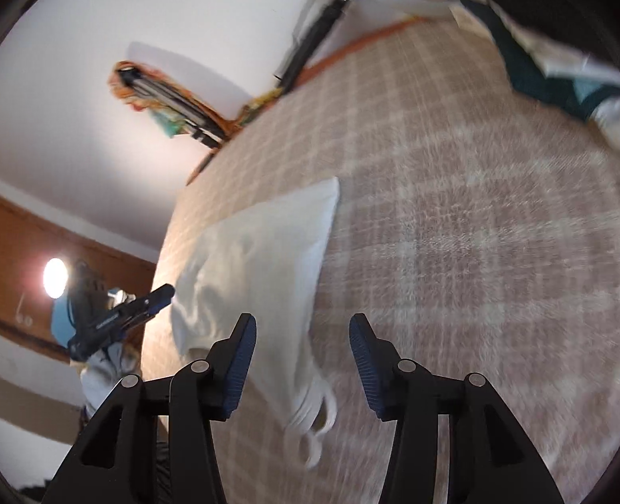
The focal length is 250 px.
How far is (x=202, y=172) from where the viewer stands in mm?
544

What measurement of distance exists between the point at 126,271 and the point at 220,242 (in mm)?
1738

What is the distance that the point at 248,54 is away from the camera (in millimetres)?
334

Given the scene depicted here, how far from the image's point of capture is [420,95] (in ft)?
0.55

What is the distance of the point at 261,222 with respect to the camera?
25.1 centimetres

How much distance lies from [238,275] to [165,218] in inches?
41.92

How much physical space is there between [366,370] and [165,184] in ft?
3.12

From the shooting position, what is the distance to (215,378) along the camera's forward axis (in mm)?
70

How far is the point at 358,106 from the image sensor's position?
0.713 feet

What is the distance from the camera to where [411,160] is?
15.7 cm

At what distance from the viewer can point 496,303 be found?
3.75 inches

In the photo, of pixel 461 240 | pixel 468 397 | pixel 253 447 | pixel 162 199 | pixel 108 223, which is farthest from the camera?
pixel 108 223

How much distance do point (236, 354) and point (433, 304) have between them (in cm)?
10.1

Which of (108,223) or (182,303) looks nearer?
(182,303)

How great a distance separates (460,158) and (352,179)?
0.09m

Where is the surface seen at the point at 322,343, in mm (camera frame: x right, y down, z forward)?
(9, 62, 158)

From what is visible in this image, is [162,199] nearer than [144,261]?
Yes

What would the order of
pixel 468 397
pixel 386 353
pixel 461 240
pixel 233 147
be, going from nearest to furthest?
pixel 468 397, pixel 386 353, pixel 461 240, pixel 233 147

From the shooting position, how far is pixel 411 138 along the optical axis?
0.16m

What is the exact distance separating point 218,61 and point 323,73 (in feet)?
0.74

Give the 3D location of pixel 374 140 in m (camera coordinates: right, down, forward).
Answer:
(0.055, -0.094, 0.187)

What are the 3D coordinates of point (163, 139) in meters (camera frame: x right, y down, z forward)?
(-0.416, -0.323, 0.556)

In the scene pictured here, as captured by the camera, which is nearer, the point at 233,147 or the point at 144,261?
the point at 233,147
